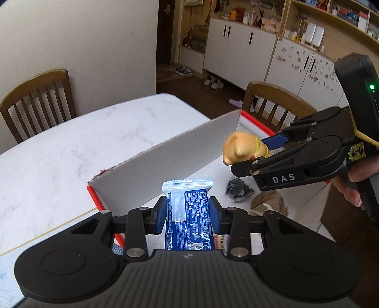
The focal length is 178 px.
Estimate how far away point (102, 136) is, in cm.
37.7
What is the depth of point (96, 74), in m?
0.886
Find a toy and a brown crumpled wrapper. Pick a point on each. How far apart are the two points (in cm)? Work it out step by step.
Toy: at (244, 148), depth ≈ 19.6 cm
Brown crumpled wrapper: at (270, 205), depth ≈ 24.1 cm
Gap across the image ≈ 10.2 cm
Depth gap = 24.1 - 19.6 = 4.5 cm
Straight-line distance = sqrt(gap across the image^2 + depth gap^2) = sqrt(10.2^2 + 4.5^2) = 11.1 cm
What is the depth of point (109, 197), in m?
0.206
